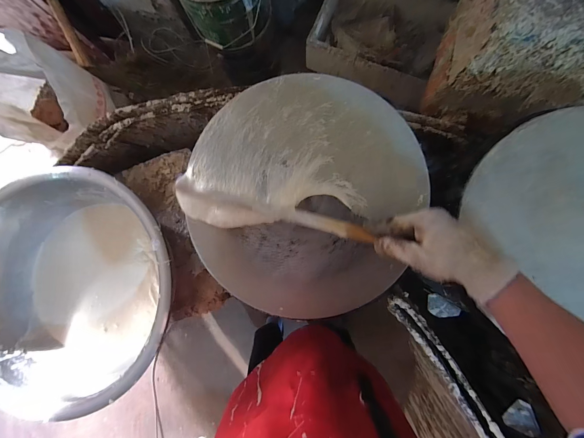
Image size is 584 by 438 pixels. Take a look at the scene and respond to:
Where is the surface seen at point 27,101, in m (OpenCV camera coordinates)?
(-0.909, -0.404, 0.955)

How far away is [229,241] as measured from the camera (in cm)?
44.4

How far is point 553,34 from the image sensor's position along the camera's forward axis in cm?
43.9

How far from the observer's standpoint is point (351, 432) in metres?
0.406

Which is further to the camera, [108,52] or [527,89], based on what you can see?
[108,52]

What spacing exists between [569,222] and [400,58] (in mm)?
1049

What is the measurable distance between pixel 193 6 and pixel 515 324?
3.616 ft

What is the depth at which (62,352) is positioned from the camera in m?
0.692

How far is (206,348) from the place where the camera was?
133.3cm

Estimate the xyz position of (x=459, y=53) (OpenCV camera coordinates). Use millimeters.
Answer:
(360, -354, 595)

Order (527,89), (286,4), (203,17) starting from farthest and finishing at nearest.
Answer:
(286,4) → (203,17) → (527,89)

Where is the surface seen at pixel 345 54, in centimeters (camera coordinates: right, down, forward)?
(20.8, -63.4, 107.1)

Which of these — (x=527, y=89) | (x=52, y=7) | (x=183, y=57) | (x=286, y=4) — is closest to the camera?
(x=527, y=89)

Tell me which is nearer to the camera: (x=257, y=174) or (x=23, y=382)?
(x=257, y=174)

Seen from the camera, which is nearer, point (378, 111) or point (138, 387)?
point (378, 111)

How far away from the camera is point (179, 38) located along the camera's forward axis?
137.2cm

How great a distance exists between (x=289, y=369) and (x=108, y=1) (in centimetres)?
165.8

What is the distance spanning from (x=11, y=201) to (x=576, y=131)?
1.073 m

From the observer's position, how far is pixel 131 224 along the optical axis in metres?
0.711

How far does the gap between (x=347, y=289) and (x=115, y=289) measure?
62.7 centimetres

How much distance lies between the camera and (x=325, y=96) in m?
0.442

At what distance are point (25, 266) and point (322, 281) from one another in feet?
2.593

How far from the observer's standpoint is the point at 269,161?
1.438ft
